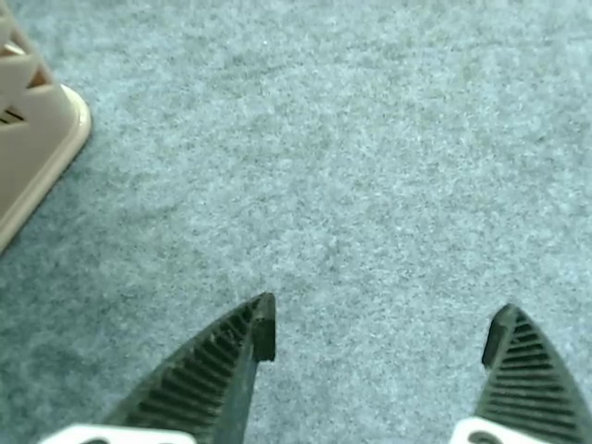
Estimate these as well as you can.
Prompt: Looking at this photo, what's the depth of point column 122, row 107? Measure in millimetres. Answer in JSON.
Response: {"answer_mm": 181}

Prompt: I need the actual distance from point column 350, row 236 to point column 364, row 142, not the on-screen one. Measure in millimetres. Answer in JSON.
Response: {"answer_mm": 44}

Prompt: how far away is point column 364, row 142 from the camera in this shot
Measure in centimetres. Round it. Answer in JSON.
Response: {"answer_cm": 19}

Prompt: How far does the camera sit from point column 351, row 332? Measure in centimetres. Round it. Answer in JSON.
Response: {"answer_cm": 16}

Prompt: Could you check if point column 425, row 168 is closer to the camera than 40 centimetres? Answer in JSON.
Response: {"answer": true}

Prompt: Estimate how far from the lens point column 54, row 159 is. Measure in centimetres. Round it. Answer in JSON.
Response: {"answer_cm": 16}

